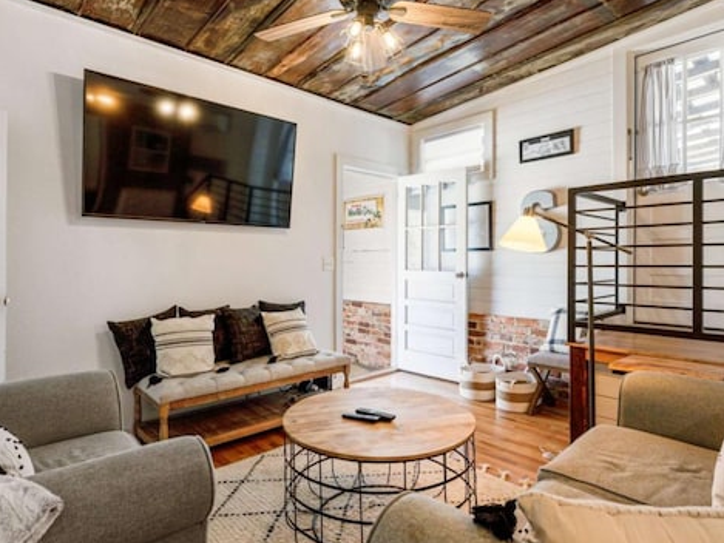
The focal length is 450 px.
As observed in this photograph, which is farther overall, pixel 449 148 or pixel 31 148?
pixel 449 148

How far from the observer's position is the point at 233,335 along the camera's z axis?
320 centimetres

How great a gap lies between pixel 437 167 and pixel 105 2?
122 inches

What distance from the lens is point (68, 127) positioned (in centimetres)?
274

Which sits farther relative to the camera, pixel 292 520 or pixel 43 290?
pixel 43 290

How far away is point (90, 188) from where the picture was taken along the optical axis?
2755 mm

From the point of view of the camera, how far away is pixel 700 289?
2.49m

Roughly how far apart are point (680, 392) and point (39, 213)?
11.1 ft

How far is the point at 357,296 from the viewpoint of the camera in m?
5.41

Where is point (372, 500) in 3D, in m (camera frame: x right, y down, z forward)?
(0.05, 1.12, 2.20)

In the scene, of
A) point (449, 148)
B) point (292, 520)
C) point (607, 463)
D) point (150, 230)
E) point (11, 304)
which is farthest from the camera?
point (449, 148)

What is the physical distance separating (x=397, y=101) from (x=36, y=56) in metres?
2.74

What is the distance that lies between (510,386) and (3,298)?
327 cm

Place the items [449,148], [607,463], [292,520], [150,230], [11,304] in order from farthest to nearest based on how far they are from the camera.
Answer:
[449,148], [150,230], [11,304], [292,520], [607,463]

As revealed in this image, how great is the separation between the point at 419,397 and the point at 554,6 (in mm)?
2602

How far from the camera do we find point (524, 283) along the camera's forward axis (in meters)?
3.89

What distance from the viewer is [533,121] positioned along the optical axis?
3864 mm

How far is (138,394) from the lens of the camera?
2.84 meters

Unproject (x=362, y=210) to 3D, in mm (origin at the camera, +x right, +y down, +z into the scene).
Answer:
(2, -734, 5361)

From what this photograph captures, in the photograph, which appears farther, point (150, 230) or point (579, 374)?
point (150, 230)

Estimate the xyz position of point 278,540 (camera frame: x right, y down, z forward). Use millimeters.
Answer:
(-345, 1118, 1868)

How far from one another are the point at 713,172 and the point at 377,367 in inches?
138

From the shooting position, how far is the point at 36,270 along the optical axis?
264cm
